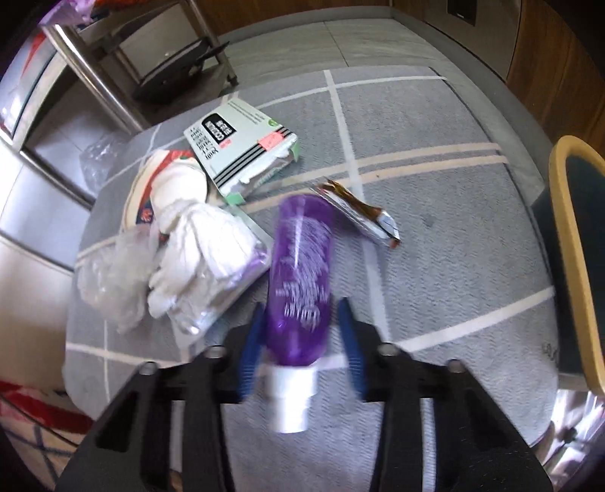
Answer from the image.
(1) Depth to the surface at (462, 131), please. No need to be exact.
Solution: approx. 6 inches
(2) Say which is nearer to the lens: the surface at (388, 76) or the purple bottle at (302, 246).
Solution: the purple bottle at (302, 246)
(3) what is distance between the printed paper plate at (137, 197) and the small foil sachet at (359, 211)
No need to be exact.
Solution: approx. 8 inches
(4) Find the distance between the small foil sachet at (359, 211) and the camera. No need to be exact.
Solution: approx. 5 inches
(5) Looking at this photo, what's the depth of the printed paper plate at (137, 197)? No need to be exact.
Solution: approx. 7 inches
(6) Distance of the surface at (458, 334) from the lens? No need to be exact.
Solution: approx. 4 inches
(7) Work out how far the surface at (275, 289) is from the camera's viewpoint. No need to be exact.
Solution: approx. 4 inches
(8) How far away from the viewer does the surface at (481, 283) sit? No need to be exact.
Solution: approx. 4 inches
